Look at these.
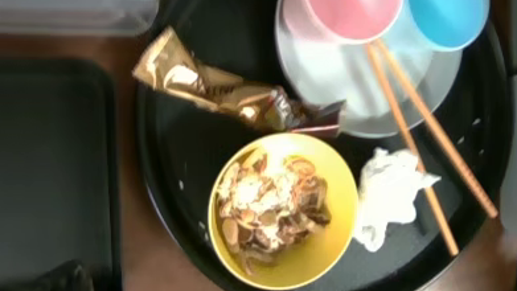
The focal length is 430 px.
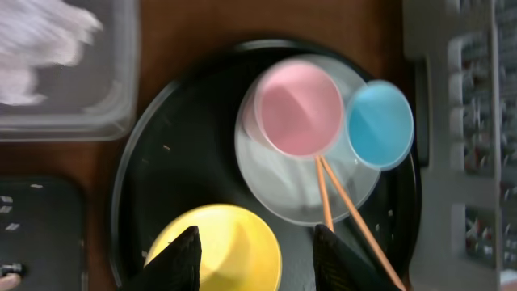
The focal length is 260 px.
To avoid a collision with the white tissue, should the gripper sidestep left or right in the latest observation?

right

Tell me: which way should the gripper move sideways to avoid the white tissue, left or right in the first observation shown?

left

